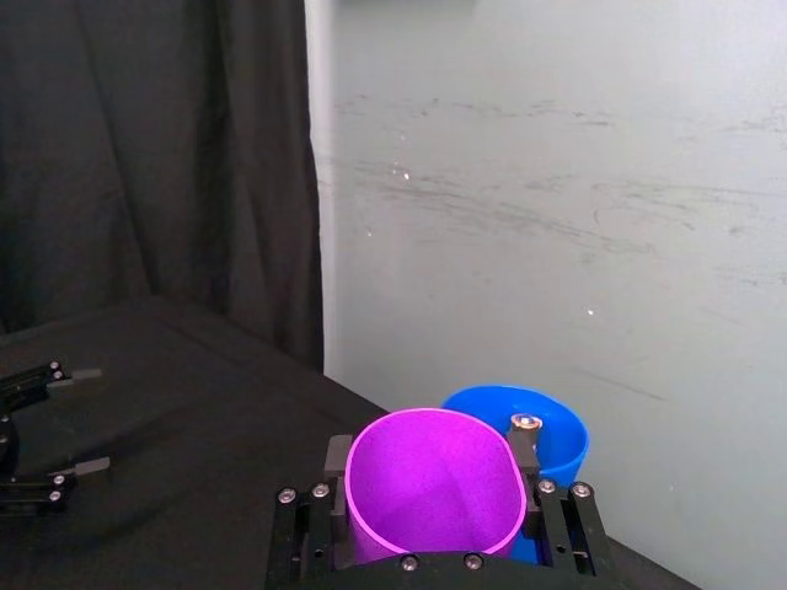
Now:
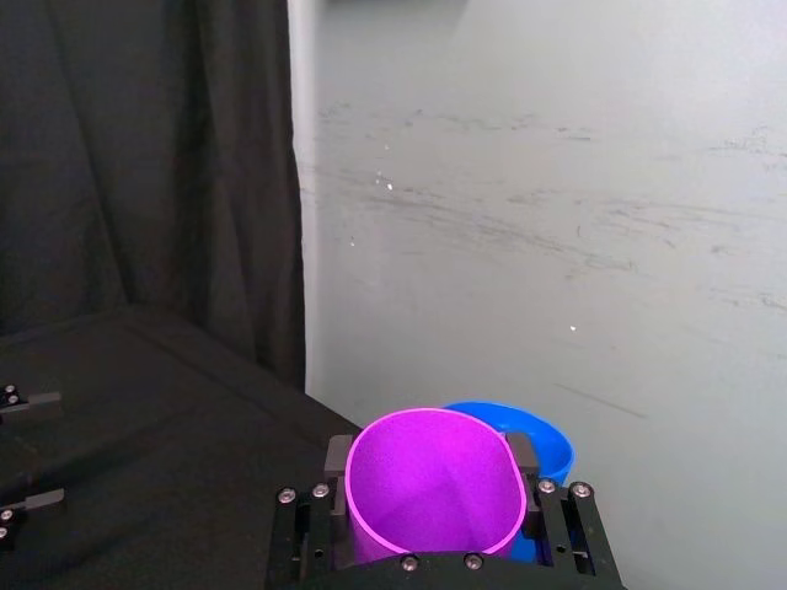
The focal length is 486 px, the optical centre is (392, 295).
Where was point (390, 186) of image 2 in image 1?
[406, 175]
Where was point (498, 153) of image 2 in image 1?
[514, 139]
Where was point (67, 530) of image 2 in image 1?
[108, 502]
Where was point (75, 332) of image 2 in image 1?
[103, 322]
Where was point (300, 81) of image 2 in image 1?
[316, 74]
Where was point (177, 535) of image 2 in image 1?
[212, 507]
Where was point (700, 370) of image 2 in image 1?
[719, 351]
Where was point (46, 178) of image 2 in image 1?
[74, 172]
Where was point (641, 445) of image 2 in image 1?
[659, 427]
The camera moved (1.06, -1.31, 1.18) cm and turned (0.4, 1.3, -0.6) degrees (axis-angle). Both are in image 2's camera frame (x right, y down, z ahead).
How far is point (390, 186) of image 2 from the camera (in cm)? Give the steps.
Same point in image 1: (406, 175)
Lens distortion: small
With the camera's turn undone = (406, 175) rotated by (-0.4, -1.3, 0.6) degrees = (396, 179)
Parallax in y = 179 - 186 = -7 px, too small to triangulate
Depth by eye ≈ 76.7 cm
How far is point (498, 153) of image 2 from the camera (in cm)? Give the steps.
Same point in image 1: (514, 139)
Lens distortion: small
With the camera's turn undone = (514, 139) rotated by (-0.4, -1.3, 0.6) degrees = (504, 145)
Parallax in y = 145 - 153 = -8 px, too small to triangulate
Depth by eye ≈ 62.9 cm
